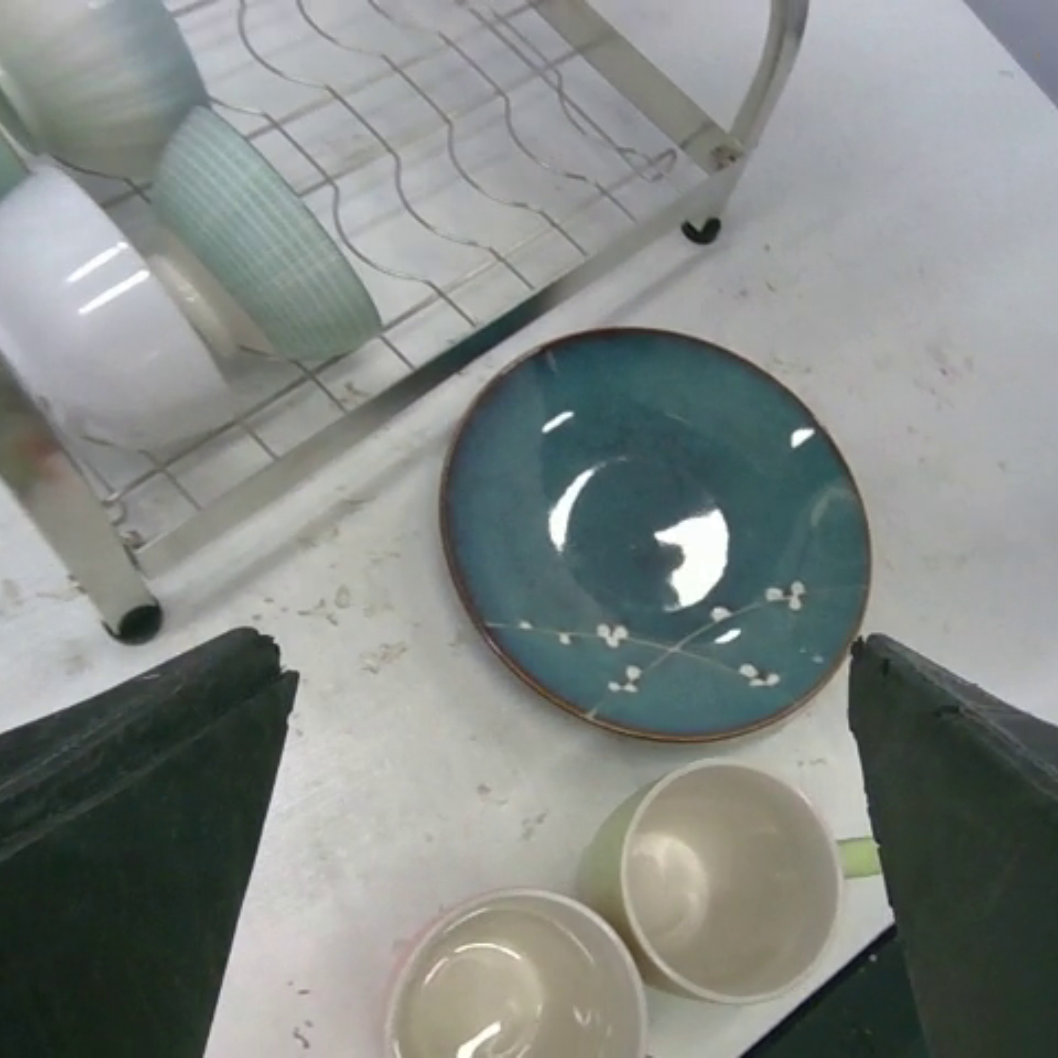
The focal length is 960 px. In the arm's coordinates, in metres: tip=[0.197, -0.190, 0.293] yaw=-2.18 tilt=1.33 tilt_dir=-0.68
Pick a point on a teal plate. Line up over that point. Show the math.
Teal plate: at (655, 512)
Going straight down, the gripper lands at: (404, 855)
Gap right in the picture ≈ 0.108 m
Gap up in the picture ≈ 0.167 m
Picture right, in the arm's axes = (cos(yaw), sin(yaw)) = (cos(-2.18), sin(-2.18)) = (-0.572, -0.820)
Picture up, in the arm's axes = (-sin(yaw), cos(yaw)) = (0.820, -0.572)
Move = gap right · picture right + gap up · picture up = 0.108 · (-0.572, -0.820) + 0.167 · (0.820, -0.572) = (0.075, -0.184) m
Goal = tip + move = (0.197, -0.190) + (0.075, -0.184) = (0.272, -0.374) m
Length of the move = √(0.075² + (-0.184)²) = 0.199 m
Lined up before moving (within 0.02 m)? 0.199 ≥ 0.02, so no
